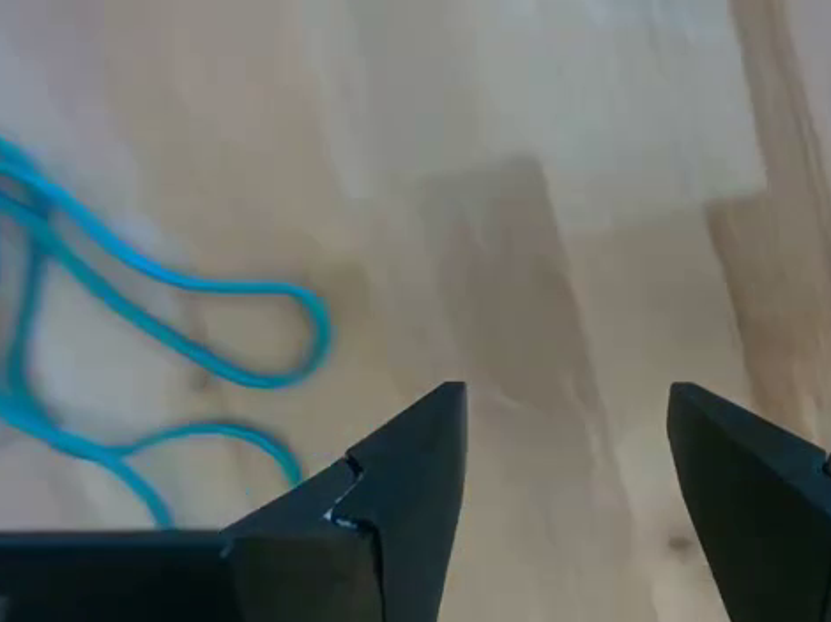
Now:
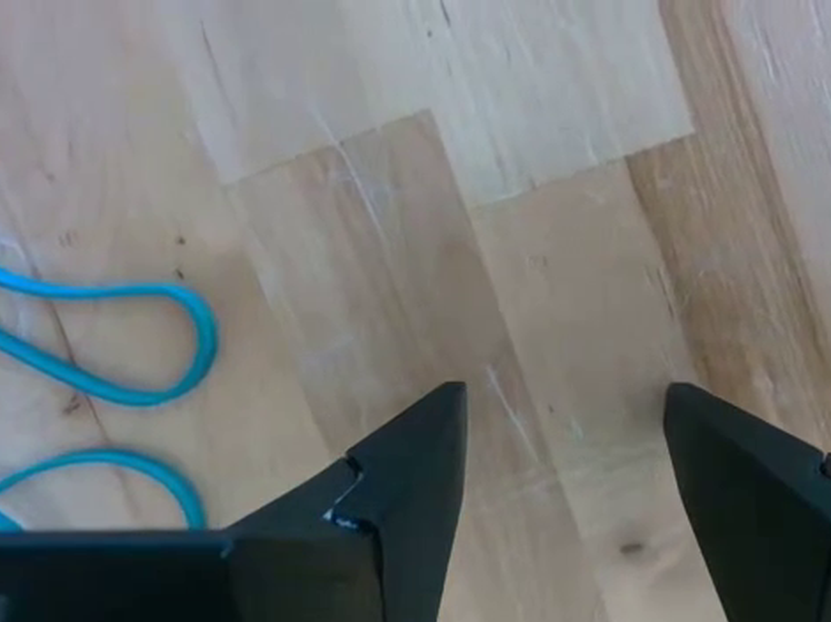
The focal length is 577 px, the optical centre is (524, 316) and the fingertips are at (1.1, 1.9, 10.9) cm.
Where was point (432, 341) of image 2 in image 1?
[517, 345]
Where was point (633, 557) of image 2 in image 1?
[680, 552]
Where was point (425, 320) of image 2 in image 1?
[513, 327]
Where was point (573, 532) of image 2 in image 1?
[628, 525]
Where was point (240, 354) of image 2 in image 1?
[350, 348]
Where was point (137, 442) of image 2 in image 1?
[252, 419]
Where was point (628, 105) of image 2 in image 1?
[711, 160]
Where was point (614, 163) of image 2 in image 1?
[693, 207]
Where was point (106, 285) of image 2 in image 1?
[242, 283]
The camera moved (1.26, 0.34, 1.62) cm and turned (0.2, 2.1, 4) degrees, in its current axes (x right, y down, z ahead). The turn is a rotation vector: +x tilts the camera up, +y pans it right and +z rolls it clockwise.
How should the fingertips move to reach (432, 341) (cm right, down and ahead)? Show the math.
Same point in image 1: (517, 345)
Lens distortion: small
Corrected for the turn = (517, 345) rotated by (-0.2, -2.1, -4) degrees = (498, 348)
Parallax in x = 498 − 432 = 66 px
Pixels from centre = 498 − 524 = -26 px
Depth = (focal length × move right − pixels from centre × move ahead) ÷ parallax = (577 × 1.26 − (-26) × 1.62) ÷ 66 = (727.02 − (-42.12)) ÷ 66 = 769.14 ÷ 66 = 11.7 cm
Right of the camera = (x − centre x) × depth ÷ focal length = (432 − 524) × 11.7 ÷ 577 = -1.9 cm
Down from the camera = (y − centre y) × depth ÷ focal length = (341 − 316) × 11.7 ÷ 577 = 0.5 cm
Offset = (right, down, depth) − fingertips = (-1.9, 0.5, 11.7) − (1.1, 1.9, 10.9) = (-3.0, -1.4, 0.8) cm
Would the fingertips close on that exact spot? maybe
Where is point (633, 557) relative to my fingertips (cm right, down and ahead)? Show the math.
Same point in image 1: (680, 552)
Lens distortion: small
Corrected for the turn = (680, 552) rotated by (-0.2, -2.1, -4) degrees = (674, 541)
Parallax in x = 674 − 633 = 41 px
Pixels from centre = 674 − 524 = 150 px
Depth = (focal length × move right − pixels from centre × move ahead) ÷ parallax = (577 × 1.26 − 150 × 1.62) ÷ 41 = (727.02 − 243) ÷ 41 = 484.02 ÷ 41 = 11.8 cm
Right of the camera = (x − centre x) × depth ÷ focal length = (633 − 524) × 11.8 ÷ 577 = 2.2 cm
Down from the camera = (y − centre y) × depth ÷ focal length = (557 − 316) × 11.8 ÷ 577 = 4.9 cm
Offset = (right, down, depth) − fingertips = (2.2, 4.9, 11.8) − (1.1, 1.9, 10.9) = (1.1, 3.0, 0.9) cm
Would the fingertips close on that exact spot? no
